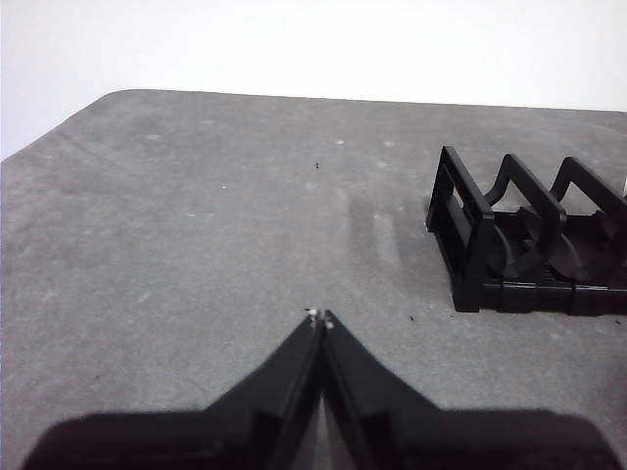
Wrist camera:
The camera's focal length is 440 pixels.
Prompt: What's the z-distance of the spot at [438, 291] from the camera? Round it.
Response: About 33cm.

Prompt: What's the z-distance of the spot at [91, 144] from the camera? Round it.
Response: About 53cm.

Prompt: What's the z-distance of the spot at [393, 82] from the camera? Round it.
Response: About 75cm.

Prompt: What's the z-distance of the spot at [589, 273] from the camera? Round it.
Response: About 31cm.

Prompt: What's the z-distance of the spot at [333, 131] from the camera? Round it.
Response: About 61cm.

